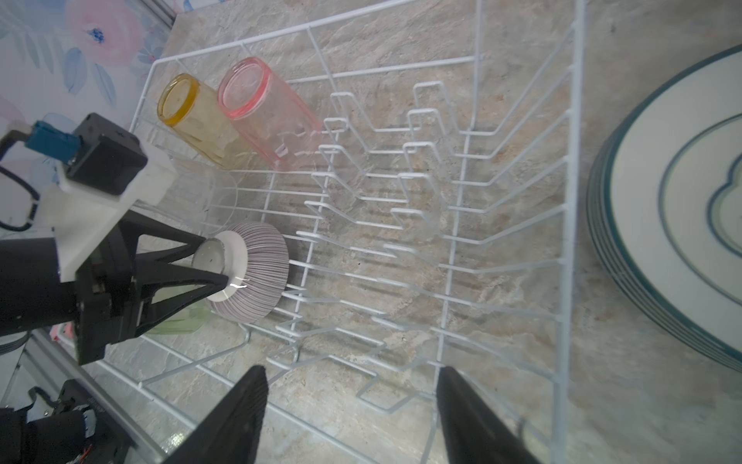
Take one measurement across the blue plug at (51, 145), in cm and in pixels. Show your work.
Physical size ≈ 1.4 cm
Endpoints: (47, 156), (59, 130)
Size in pixels = √((59 - 47)² + (156 - 130)²) = 29 px
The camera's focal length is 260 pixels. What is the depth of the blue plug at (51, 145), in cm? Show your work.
Depth = focal length × physical size / size in pixels = 260 × 1.4 / 29 = 12.6 cm
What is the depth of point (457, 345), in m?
0.232
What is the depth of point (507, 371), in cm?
21.4
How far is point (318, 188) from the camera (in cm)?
33.5
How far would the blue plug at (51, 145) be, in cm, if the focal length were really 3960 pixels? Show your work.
Depth = focal length × physical size / size in pixels = 3960 × 1.4 / 29 = 191.2 cm
